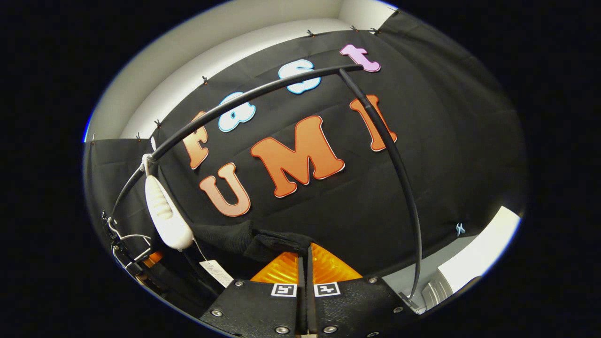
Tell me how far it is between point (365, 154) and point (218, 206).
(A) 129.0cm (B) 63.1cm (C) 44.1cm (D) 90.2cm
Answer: (D) 90.2cm
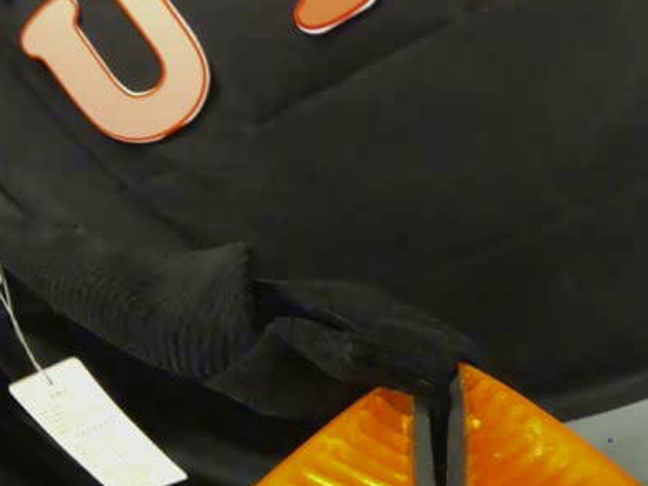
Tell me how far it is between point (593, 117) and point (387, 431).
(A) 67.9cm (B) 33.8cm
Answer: (A) 67.9cm
